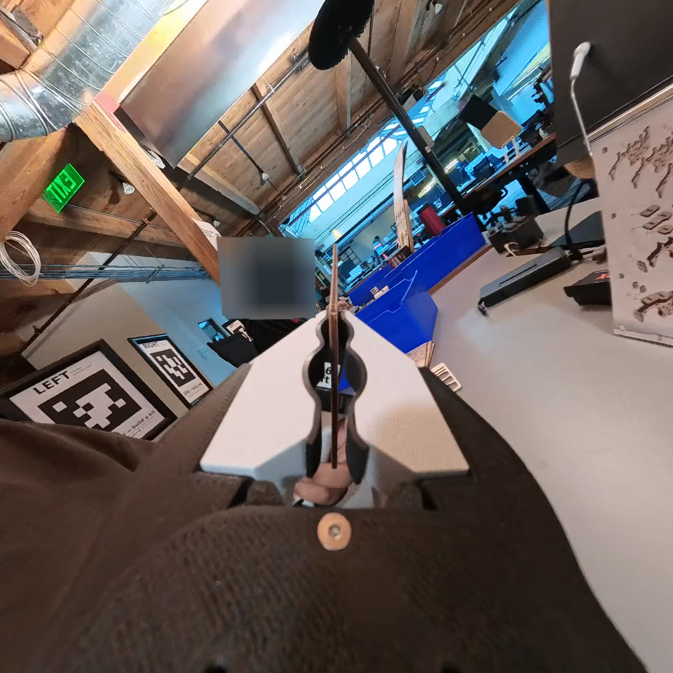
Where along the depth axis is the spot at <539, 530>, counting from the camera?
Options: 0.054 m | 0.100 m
0.054 m

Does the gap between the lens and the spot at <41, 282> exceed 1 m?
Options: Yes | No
Yes

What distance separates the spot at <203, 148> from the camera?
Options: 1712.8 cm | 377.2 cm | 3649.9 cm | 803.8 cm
377.2 cm

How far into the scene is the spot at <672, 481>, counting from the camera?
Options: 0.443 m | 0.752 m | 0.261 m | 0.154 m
0.154 m

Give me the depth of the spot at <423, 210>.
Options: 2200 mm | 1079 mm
1079 mm

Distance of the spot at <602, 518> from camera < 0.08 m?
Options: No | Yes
No

